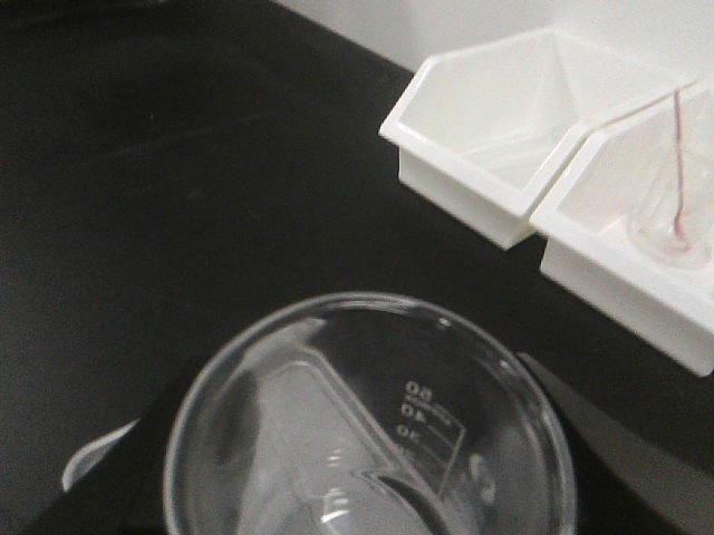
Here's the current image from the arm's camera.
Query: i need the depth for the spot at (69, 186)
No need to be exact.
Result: 20 inches from the camera.
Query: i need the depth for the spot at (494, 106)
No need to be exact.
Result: 22 inches from the camera.
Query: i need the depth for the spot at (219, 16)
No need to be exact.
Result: 35 inches from the camera.
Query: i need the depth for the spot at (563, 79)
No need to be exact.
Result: 23 inches from the camera.
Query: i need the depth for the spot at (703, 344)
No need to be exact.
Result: 14 inches from the camera.
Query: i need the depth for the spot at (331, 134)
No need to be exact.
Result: 25 inches from the camera.
